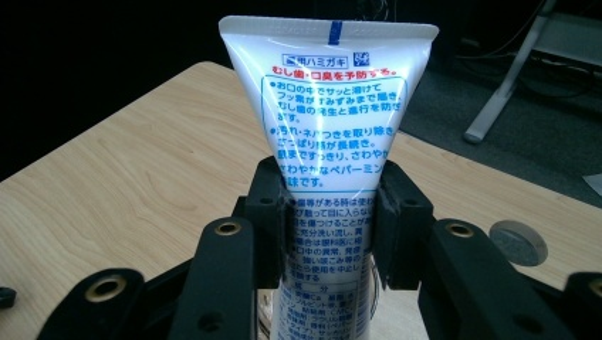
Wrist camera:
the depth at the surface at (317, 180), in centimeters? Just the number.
8.7
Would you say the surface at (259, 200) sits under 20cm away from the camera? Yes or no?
Yes
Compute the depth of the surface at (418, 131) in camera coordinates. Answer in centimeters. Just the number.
131.8
